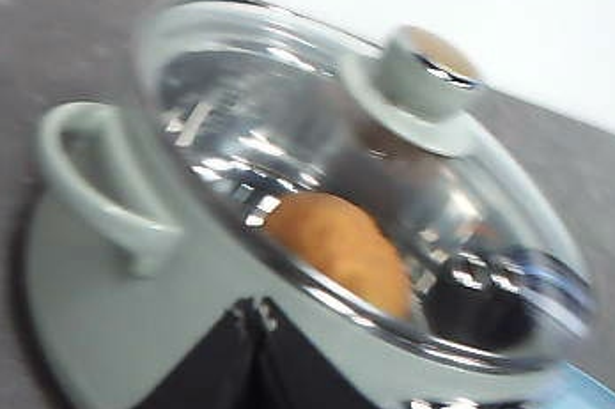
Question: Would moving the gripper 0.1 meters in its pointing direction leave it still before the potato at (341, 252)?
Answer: yep

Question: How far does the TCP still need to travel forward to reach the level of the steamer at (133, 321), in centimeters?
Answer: Roughly 14.2 centimeters.

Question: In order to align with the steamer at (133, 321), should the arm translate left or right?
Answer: I'm going with left.

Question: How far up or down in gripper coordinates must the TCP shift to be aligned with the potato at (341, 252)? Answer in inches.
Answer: It's 3.5 inches down in the gripper's frame.

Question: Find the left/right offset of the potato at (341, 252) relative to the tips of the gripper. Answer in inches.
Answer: Approximately 1.5 inches right.

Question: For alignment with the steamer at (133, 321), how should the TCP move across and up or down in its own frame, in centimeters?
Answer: Go 4.4 centimeters left and 8.7 centimeters down.

